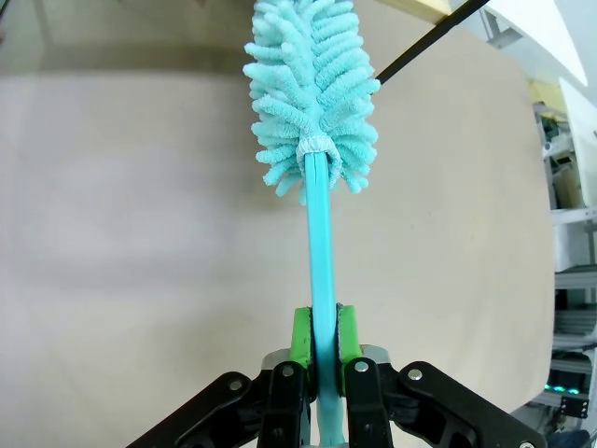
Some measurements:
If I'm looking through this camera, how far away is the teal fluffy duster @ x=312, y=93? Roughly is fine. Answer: Roughly 0.14 m
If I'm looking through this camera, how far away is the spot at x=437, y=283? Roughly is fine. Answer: Roughly 0.35 m
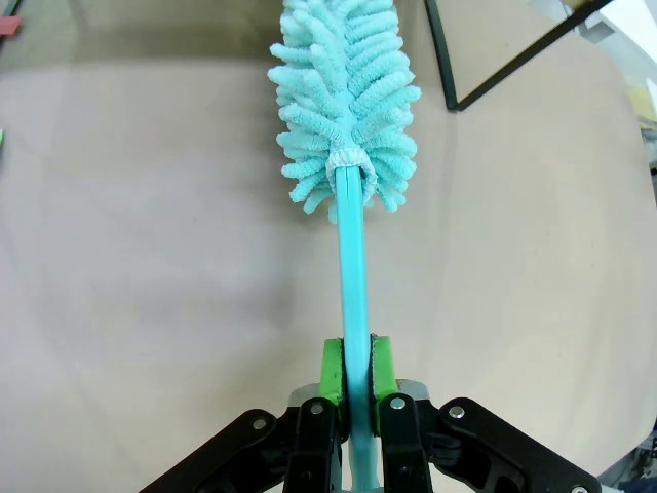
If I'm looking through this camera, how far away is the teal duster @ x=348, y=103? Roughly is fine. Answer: Roughly 0.14 m
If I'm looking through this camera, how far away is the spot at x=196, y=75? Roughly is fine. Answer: Roughly 0.23 m
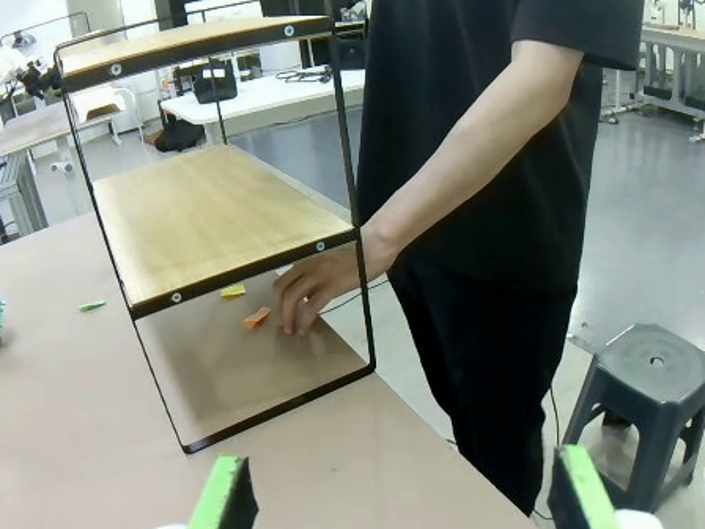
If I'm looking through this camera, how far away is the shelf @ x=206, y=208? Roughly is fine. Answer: Roughly 0.58 m
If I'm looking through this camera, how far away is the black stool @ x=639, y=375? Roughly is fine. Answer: Roughly 1.09 m
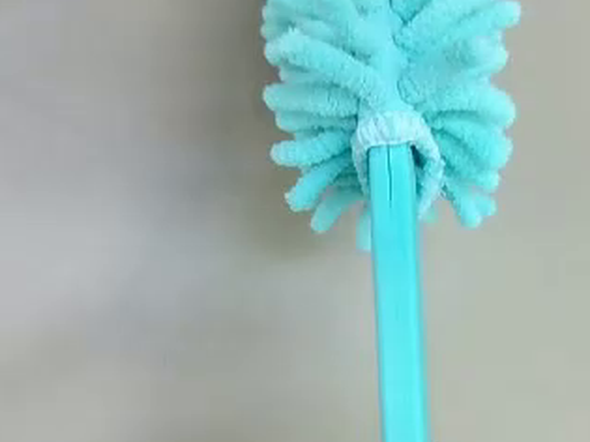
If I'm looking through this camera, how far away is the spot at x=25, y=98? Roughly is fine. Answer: Roughly 0.29 m
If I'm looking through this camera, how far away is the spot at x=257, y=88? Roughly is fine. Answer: Roughly 0.31 m
